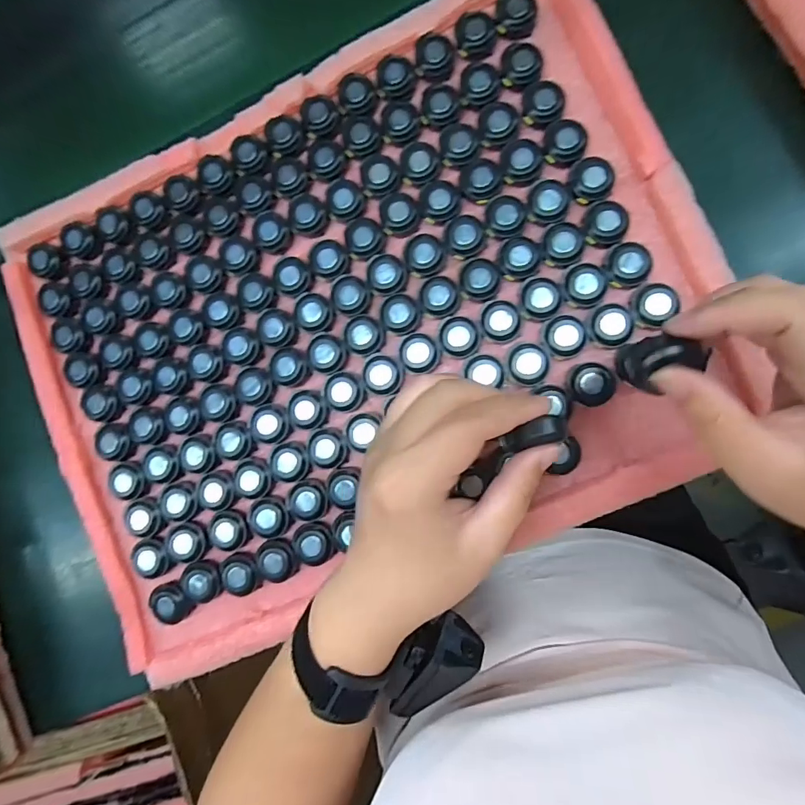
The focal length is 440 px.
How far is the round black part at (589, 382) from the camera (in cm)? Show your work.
Opposite edges: (567, 382), (617, 382)
Actual size ≈ 3.2 cm
Size in pixels = 617 - 567 = 50 px
Distance = focal length · actual size / size in pixels = 440 · 3.2 / 50 = 28.2 cm
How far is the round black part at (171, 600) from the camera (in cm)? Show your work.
Opposite edges: (157, 587), (182, 620)
Actual size ≈ 3.1 cm
Size in pixels = √((182 - 157)² + (620 - 587)²) = 41 px
Distance = focal length · actual size / size in pixels = 440 · 3.1 / 41 = 33.3 cm
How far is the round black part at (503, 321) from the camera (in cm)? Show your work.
Opposite edges: (500, 301), (500, 341)
Actual size ≈ 2.7 cm
Size in pixels = 341 - 301 = 40 px
Distance = focal length · actual size / size in pixels = 440 · 2.7 / 40 = 29.7 cm
